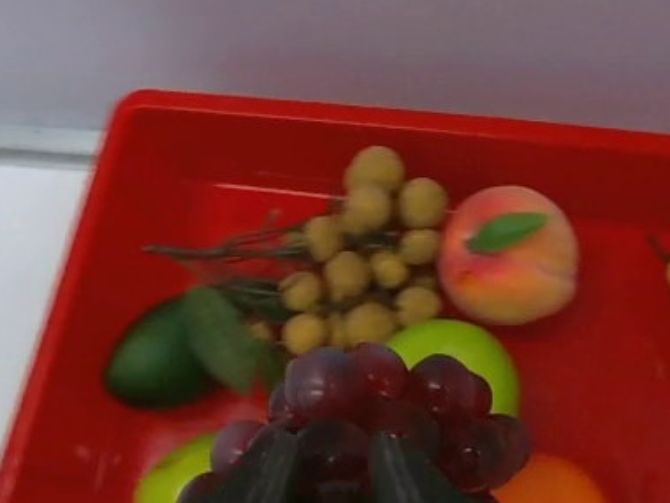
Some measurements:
<question>If a robot mixed up left and right and fetched what it thought was the right one of the green fruit at (463, 340) and the green apple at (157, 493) in this image, which would it bring, the green apple or the green fruit at (463, 340)?</question>
<answer>the green apple</answer>
<question>If a spotlight sweeping sideways lit the green apple first and then the green fruit at (463, 340), which way was it moving, right or left?</question>
<answer>right</answer>
